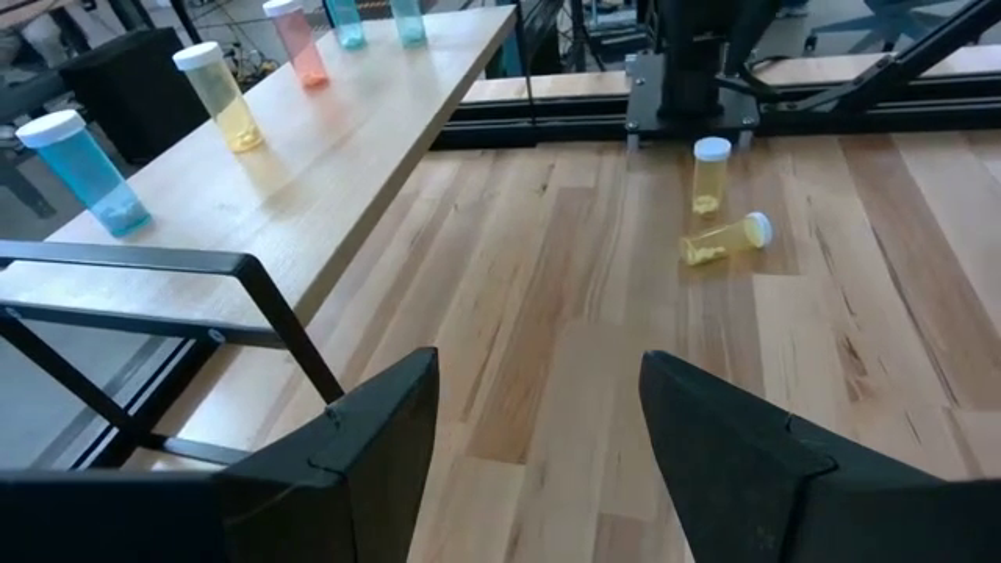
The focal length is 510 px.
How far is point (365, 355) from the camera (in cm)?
37.1
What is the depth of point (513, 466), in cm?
28.8
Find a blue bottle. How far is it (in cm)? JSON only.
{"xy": [409, 25], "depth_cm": 41.8}
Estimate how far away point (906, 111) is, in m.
0.446
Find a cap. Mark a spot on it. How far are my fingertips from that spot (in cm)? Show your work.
Where the fingertips would meet: pixel (550, 374), depth ≈ 11.0 cm
Cap: pixel (204, 53), depth ≈ 29.0 cm
Forward = object depth − fingertip depth = 29.0 − 11.0 = 18.0 cm
Right of the fingertips ≈ -18.4 cm
Down from the fingertips ≈ -15.3 cm
Total distance = √(forward² + right² + down²) = √(18.0² + (-18.4)² + (-15.3)²) = 29.9 cm
